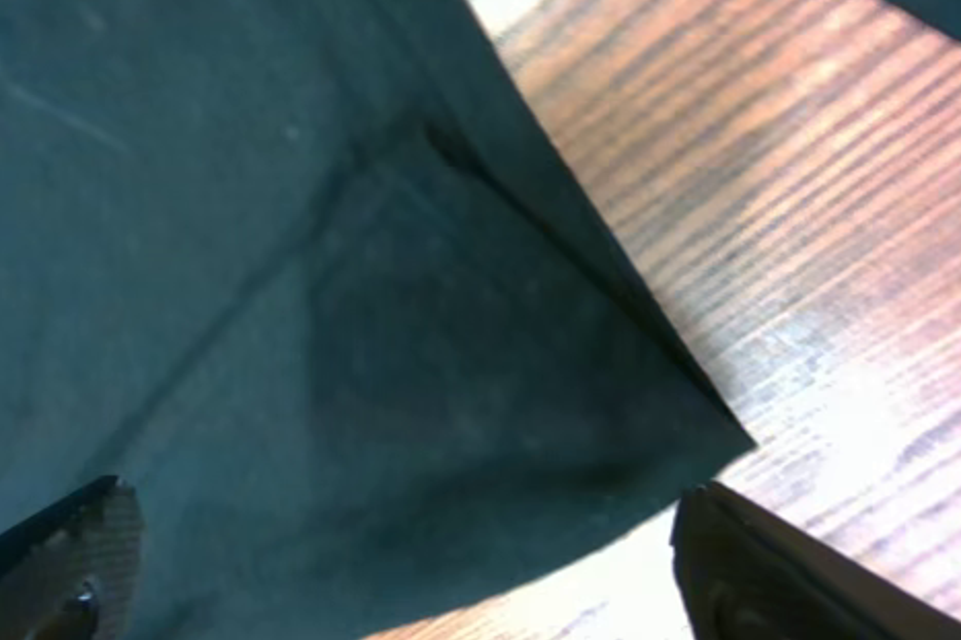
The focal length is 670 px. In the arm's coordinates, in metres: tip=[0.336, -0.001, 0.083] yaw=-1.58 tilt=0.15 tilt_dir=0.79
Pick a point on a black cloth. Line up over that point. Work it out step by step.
Black cloth: at (186, 245)
Spot straight below the gripper: (444, 294)
Error right in the picture: about -0.072 m
Error up in the picture: about 0.010 m
Picture right, in the arm's axes = (cos(yaw), sin(yaw)) = (cos(-1.58), sin(-1.58)) = (-0.009, -1.000)
Picture up, in the arm's axes = (-sin(yaw), cos(yaw)) = (1.000, -0.009)
Move = error right * picture right + error up * picture up = -0.072 * (-0.009, -1.000) + 0.010 * (1.000, -0.009) = (0.011, 0.072) m
Goal = tip + move = (0.336, -0.001) + (0.011, 0.072) = (0.347, 0.071) m
Distance to move = sqrt(0.011^2 + 0.072^2) = 0.073 m
Already lined up (within 0.02 m)? 0.073 >= 0.02, so no
